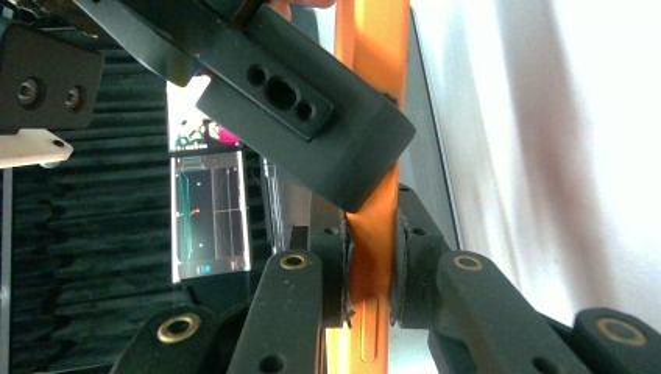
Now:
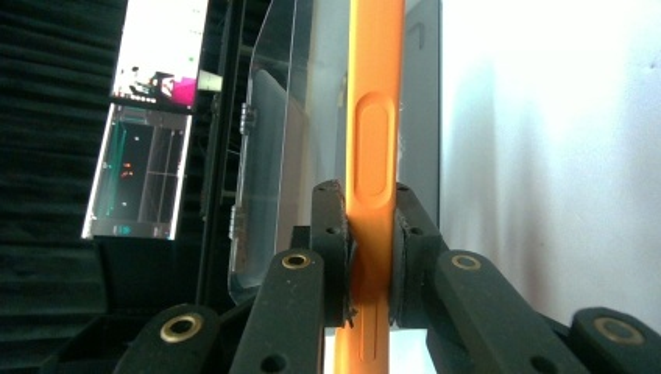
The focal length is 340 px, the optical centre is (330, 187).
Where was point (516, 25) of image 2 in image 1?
[481, 23]
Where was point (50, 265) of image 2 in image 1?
[155, 310]
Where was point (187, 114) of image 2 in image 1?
[237, 150]
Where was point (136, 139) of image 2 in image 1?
[198, 184]
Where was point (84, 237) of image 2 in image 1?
[175, 282]
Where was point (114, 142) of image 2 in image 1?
[181, 191]
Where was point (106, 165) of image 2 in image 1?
[179, 214]
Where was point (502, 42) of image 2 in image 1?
[473, 43]
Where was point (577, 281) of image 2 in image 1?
[596, 295]
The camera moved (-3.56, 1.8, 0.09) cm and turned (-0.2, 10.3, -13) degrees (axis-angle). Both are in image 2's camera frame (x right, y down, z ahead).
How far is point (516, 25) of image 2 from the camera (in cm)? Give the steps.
In image 1: (481, 23)
Lens distortion: small
Corrected for the turn = (481, 23) rotated by (0.2, -10.3, 13) degrees = (443, 62)
Parallax in x = 443 - 516 = -73 px
Pixels from centre = 443 - 330 = 113 px
Depth = (focal length · move right - pixels from centre · move ahead) / parallax = (340 · (-3.56) - 113 · 0.09) / (-73) = (-1210.4 - 10.17) / (-73) = -1220.57 / (-73) = 16.7 cm
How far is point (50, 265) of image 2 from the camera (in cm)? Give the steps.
In image 1: (155, 310)
Lens distortion: small
Corrected for the turn = (155, 310) rotated by (0.2, -10.3, 13) degrees = (42, 269)
Parallax in x = 42 - 50 = -8 px, too small to triangulate
Depth by eye ≈ 156.3 cm
